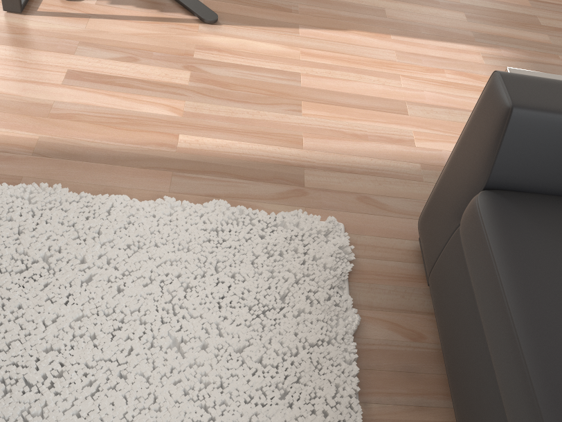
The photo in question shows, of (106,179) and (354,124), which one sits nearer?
(106,179)

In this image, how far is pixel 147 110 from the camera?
6.72 feet

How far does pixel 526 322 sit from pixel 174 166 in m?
1.14

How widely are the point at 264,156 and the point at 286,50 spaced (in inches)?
24.6

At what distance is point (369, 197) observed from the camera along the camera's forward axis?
1962mm

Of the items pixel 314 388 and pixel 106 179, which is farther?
pixel 106 179

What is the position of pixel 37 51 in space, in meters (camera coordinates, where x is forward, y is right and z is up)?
(2.15, -0.86, 0.56)

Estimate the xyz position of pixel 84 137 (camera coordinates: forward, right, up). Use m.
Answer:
(1.92, -0.62, 0.23)

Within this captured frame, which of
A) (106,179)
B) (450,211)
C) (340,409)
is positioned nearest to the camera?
(340,409)

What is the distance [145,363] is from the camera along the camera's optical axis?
57.7 inches

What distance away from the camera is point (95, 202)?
1.73 metres

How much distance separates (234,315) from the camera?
158 centimetres

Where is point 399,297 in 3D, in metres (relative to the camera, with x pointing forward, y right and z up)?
(1.73, 0.33, -0.24)

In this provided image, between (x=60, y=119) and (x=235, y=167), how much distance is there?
580 millimetres

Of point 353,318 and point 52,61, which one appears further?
point 52,61

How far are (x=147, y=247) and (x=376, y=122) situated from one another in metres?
0.99

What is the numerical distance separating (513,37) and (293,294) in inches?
74.3

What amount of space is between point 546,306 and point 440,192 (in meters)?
0.52

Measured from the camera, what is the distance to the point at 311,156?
2038 mm

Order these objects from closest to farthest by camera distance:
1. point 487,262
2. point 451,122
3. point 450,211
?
point 487,262, point 450,211, point 451,122

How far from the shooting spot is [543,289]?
122cm

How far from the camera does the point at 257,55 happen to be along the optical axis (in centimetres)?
235

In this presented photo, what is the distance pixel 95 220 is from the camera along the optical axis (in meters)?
1.69
